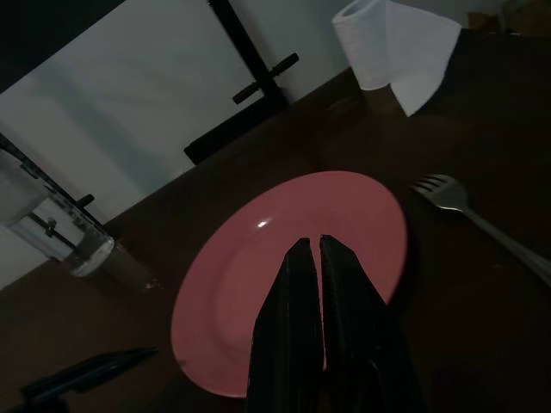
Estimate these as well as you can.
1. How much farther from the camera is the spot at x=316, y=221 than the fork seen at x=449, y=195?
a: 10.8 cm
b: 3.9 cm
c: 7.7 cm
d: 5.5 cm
d
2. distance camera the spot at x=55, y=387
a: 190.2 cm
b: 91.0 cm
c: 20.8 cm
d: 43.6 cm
c
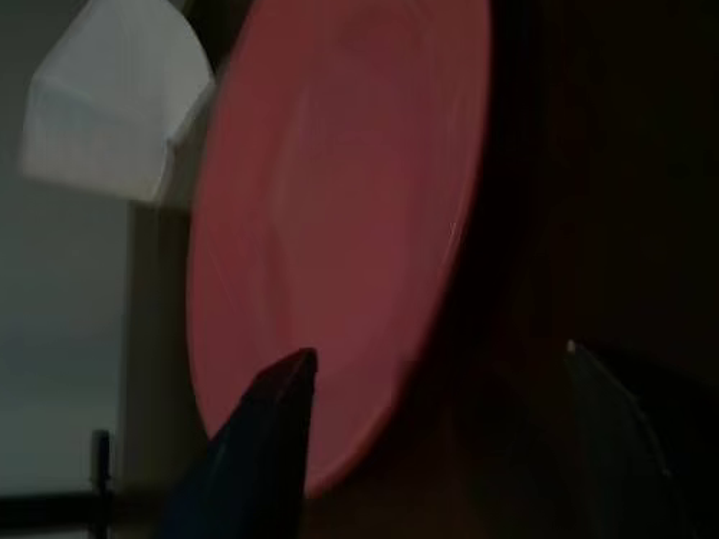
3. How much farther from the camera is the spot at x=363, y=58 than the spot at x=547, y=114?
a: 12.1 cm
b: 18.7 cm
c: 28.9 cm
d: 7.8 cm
d
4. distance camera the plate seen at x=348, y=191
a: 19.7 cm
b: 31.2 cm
a
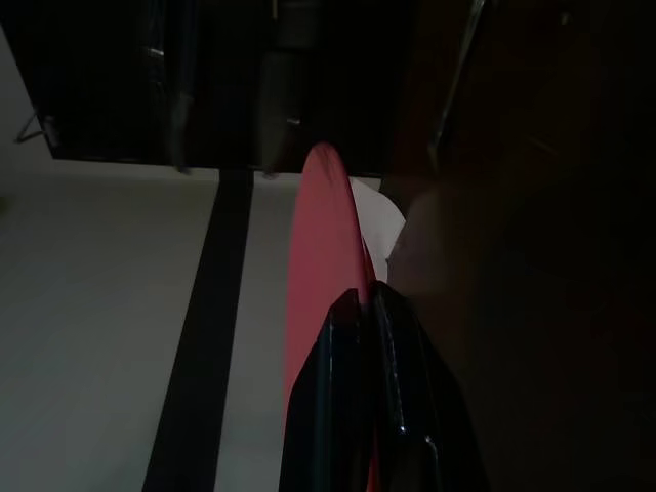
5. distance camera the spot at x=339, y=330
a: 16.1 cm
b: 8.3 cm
b
